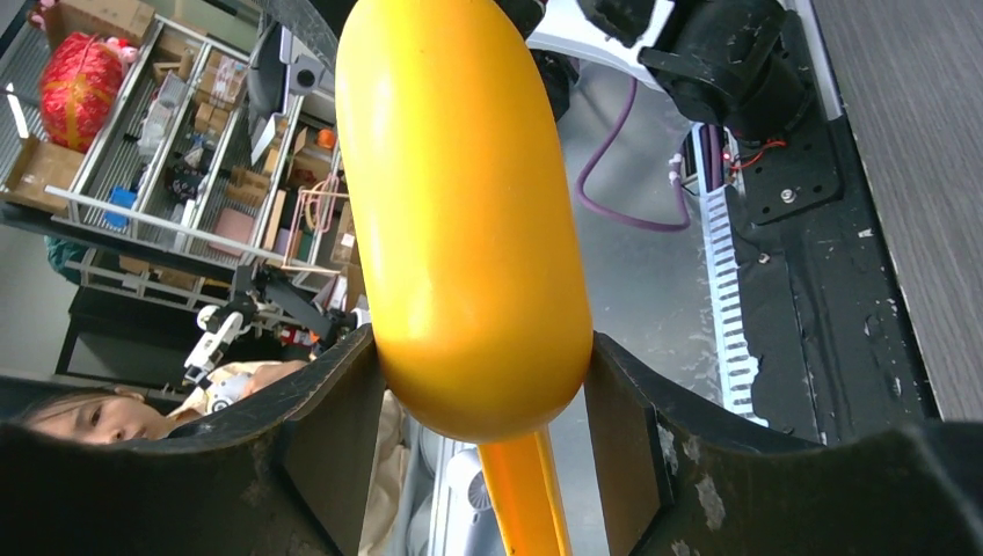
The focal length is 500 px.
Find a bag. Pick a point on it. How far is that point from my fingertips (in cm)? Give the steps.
Where the fingertips would meet: pixel (484, 336), depth ≈ 14.9 cm
Bag: pixel (84, 75), depth ≈ 315.3 cm
Forward = object depth - fingertip depth = 315.3 - 14.9 = 300.4 cm
Right of the fingertips ≈ -260.5 cm
Down from the fingertips ≈ -131.3 cm
Straight-line distance = √(forward² + right² + down²) = √(300.4² + (-260.5)² + (-131.3)²) = 418.7 cm
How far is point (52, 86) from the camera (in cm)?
310.5
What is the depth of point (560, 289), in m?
0.115
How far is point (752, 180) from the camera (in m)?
0.427
